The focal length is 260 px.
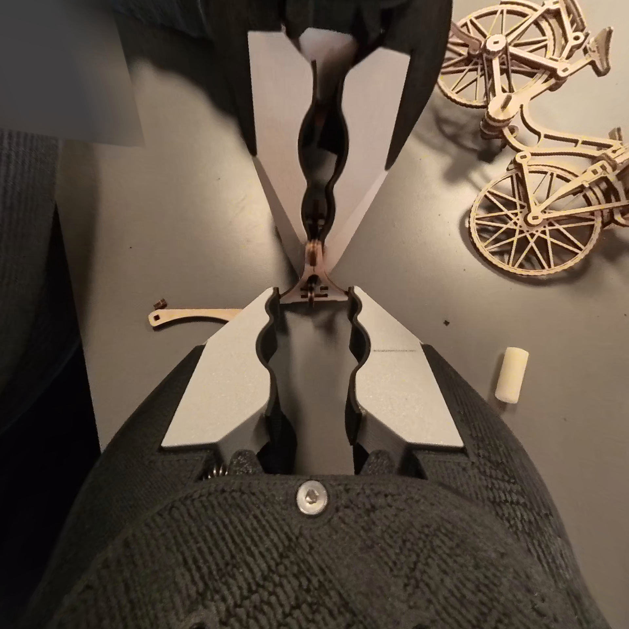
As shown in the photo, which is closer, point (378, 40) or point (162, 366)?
point (378, 40)

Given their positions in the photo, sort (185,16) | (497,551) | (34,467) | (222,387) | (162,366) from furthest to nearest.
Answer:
(185,16) → (34,467) → (162,366) → (222,387) → (497,551)

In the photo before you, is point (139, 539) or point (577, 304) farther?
point (577, 304)

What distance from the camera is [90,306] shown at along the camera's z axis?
155 millimetres

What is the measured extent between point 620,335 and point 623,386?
28 millimetres

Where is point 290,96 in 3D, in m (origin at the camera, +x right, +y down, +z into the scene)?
(-0.010, -0.089, 0.107)

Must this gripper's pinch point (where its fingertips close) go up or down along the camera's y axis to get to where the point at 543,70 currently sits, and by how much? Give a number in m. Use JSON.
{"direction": "up", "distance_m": 0.133}

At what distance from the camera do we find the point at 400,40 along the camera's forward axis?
0.336 feet

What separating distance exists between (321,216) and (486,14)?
169 mm

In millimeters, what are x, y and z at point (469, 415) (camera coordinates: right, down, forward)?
(41, 27, 70)

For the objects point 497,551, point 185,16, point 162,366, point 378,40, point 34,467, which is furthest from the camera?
point 185,16

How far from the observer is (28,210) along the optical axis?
14.0cm

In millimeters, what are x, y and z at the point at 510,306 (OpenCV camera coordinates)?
(112, -5, 151)

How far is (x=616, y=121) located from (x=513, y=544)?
29.3cm

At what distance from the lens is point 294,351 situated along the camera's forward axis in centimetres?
14.6

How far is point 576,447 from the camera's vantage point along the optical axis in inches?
5.09

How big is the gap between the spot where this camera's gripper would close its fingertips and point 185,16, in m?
0.243

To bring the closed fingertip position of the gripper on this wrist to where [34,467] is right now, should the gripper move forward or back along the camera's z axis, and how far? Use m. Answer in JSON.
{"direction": "forward", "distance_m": 0.026}

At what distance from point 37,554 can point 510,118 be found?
1.311 feet

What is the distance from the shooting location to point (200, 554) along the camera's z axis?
0.043 meters

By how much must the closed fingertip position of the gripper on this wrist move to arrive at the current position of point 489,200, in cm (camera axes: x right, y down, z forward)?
(10.7, -5.6, 0.7)

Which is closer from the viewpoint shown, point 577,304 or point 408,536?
point 408,536

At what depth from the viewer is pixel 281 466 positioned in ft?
0.424

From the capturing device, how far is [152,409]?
2.82 inches

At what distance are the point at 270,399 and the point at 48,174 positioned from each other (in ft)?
0.662

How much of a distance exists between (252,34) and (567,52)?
0.186 meters

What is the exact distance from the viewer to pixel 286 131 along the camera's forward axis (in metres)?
0.112
